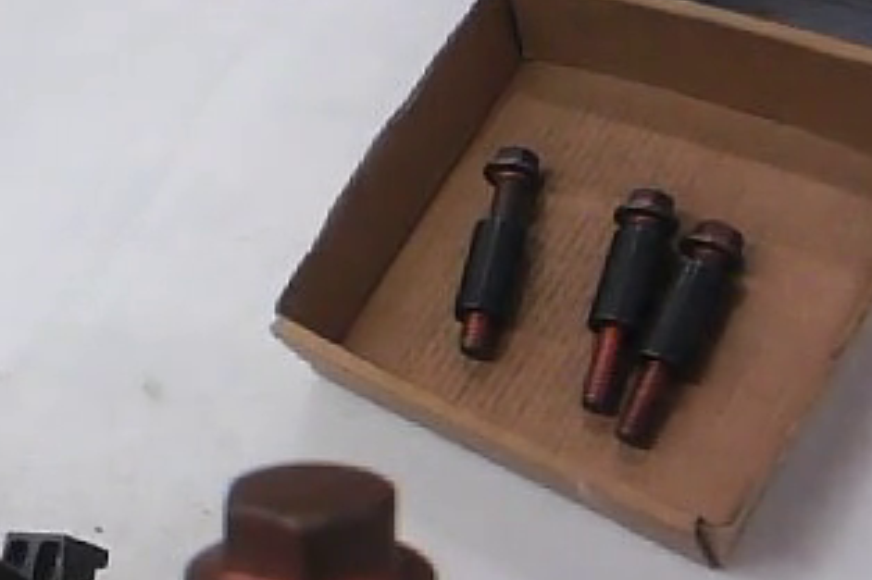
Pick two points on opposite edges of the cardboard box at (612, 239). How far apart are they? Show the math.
Physical size ≈ 15.7 cm
Endpoints: (488, 457), (739, 18)
Size in the image = √((739 - 488)² + (457 - 18)²) = 506 px
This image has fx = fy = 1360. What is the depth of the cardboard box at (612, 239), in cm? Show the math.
Distance = focal length × physical size / size in the image = 1360 × 15.7 / 506 = 42.2 cm
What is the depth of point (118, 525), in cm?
46.8
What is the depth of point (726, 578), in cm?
39.0
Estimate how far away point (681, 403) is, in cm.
41.4
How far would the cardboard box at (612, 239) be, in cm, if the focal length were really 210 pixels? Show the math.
Distance = focal length × physical size / size in the image = 210 × 15.7 / 506 = 6.5 cm
